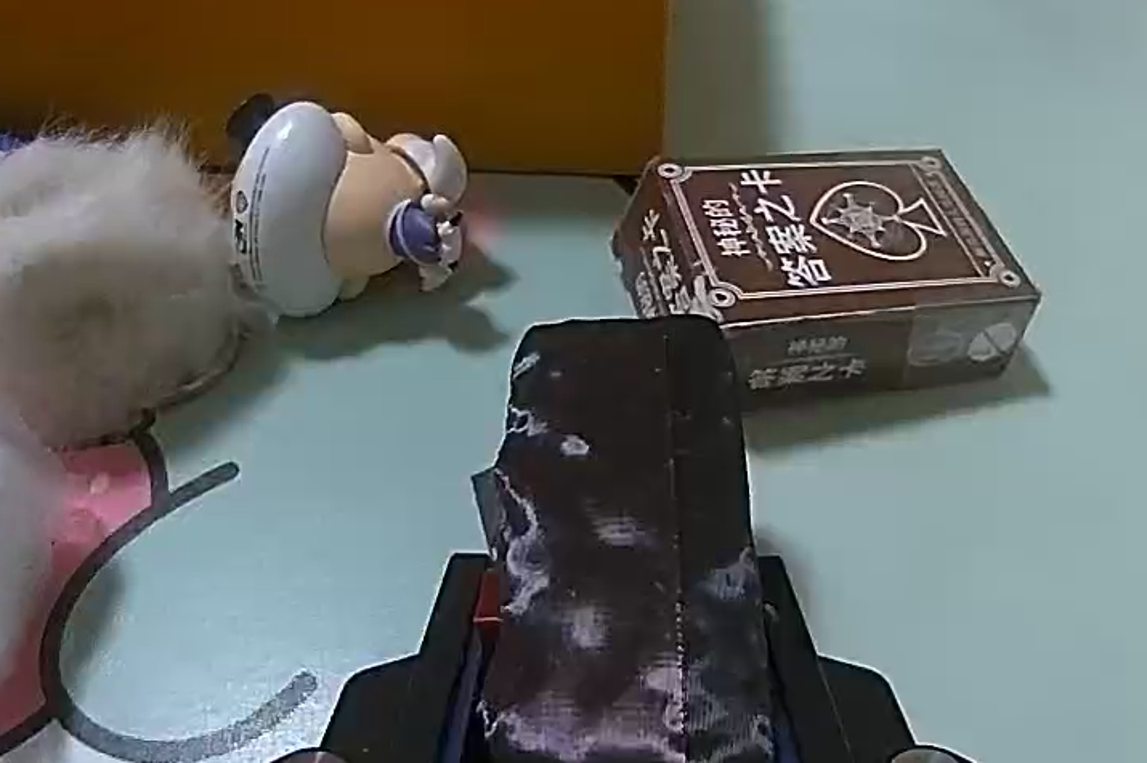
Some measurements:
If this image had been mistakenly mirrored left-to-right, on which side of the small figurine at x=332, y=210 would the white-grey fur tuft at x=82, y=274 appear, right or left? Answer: right
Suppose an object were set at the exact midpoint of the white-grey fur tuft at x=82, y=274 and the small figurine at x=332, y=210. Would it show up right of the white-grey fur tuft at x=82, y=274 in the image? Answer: yes
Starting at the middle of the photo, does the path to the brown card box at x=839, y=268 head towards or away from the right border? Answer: towards
